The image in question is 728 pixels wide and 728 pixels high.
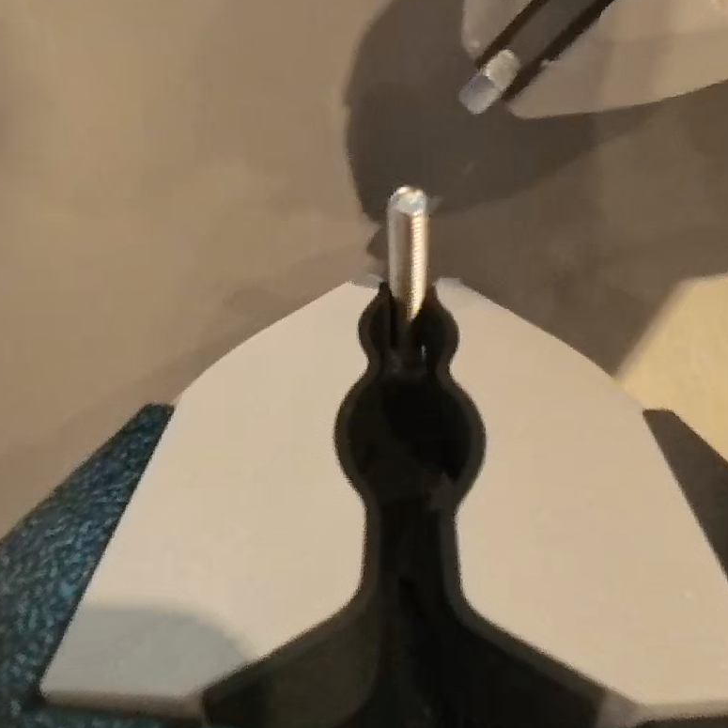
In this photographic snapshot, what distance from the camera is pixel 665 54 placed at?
98mm

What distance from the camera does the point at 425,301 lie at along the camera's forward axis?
0.397 feet

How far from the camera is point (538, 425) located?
92 millimetres

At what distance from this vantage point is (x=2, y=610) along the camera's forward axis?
0.241 feet

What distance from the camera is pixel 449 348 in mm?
110

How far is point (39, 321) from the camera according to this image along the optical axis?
148mm

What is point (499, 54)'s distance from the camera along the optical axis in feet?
0.359
